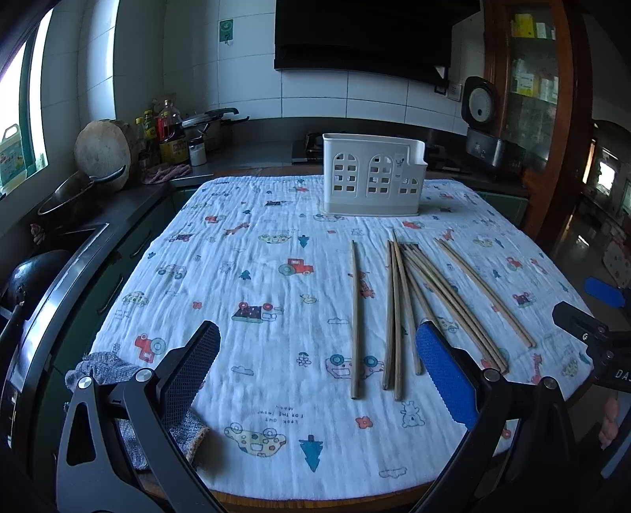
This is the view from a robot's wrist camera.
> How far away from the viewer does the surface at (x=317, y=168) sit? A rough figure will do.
70cm.
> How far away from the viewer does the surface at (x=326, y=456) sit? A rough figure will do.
14cm.
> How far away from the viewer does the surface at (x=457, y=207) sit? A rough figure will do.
51cm.
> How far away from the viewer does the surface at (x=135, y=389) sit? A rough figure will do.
5cm.
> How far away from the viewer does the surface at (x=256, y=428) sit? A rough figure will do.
16cm.
